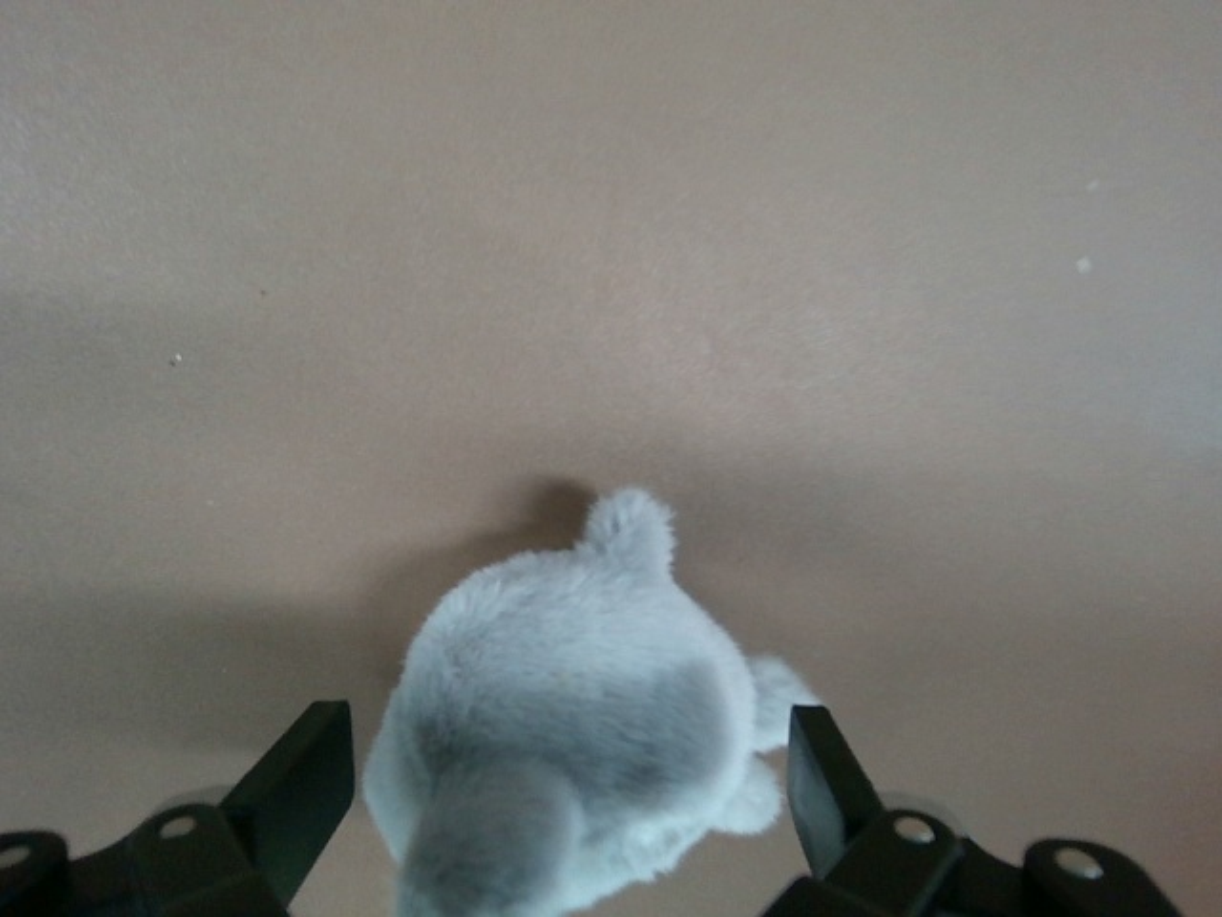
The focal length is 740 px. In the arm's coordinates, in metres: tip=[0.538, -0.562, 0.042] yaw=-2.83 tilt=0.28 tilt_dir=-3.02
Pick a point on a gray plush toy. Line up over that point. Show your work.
Gray plush toy: at (566, 738)
Spot straight below the gripper: (570, 746)
Offset right in the picture: about -0.005 m
Offset up in the picture: about 0.013 m
Picture right, in the arm's axes = (cos(yaw), sin(yaw)) = (cos(-2.83), sin(-2.83)) = (-0.952, -0.307)
Picture up, in the arm's axes = (-sin(yaw), cos(yaw)) = (0.307, -0.952)
Move = offset right * picture right + offset up * picture up = -0.005 * (-0.952, -0.307) + 0.013 * (0.307, -0.952) = (0.009, -0.011) m
Goal = tip + move = (0.538, -0.562) + (0.009, -0.011) = (0.547, -0.573) m
Length of the move = sqrt(0.009^2 + (-0.011)^2) = 0.014 m
Lined up before the move (within 0.02 m)? 0.014 < 0.02, so yes
